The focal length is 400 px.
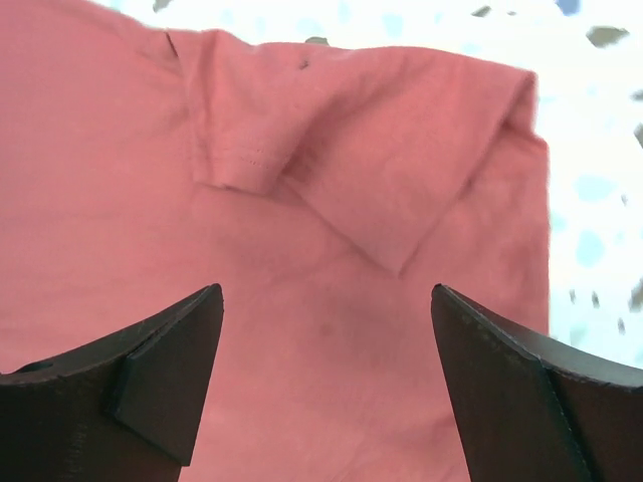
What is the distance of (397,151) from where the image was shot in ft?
0.710

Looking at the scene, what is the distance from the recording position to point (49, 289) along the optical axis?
0.251 metres

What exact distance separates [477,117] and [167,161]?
0.583ft

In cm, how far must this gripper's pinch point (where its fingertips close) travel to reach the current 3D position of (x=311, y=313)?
8.5

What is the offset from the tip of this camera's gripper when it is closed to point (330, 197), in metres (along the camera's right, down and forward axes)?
(0.002, -0.046, 0.074)

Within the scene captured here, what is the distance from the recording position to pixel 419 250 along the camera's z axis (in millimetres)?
220

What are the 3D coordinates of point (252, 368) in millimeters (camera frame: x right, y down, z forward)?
(-47, 73, 239)

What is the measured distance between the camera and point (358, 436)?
0.771ft

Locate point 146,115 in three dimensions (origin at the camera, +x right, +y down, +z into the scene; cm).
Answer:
(-10.9, -7.8, 23.2)

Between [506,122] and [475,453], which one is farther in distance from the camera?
[506,122]

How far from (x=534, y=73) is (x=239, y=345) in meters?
0.223

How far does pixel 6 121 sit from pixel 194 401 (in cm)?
24.0

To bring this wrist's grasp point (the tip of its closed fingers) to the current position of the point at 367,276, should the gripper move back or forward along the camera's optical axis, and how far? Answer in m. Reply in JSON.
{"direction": "forward", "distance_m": 0.076}

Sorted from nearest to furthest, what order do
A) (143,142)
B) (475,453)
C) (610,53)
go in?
(475,453), (610,53), (143,142)

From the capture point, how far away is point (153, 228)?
9.39 inches

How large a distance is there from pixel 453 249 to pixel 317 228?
3.01 inches

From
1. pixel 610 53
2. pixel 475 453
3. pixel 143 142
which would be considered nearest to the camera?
pixel 475 453

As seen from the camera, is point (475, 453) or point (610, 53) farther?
point (610, 53)

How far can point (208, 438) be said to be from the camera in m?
0.247

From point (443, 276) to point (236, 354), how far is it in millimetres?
131

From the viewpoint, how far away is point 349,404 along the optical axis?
0.234 m

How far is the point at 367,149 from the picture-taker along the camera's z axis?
0.218 meters

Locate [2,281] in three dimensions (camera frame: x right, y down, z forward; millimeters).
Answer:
(-214, 22, 255)

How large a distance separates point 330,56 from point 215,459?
252 mm

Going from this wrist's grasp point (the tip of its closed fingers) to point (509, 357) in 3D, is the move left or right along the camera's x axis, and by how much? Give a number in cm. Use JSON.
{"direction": "right", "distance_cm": 4.0}

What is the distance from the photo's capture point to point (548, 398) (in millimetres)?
69

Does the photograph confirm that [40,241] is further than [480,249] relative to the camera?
Yes
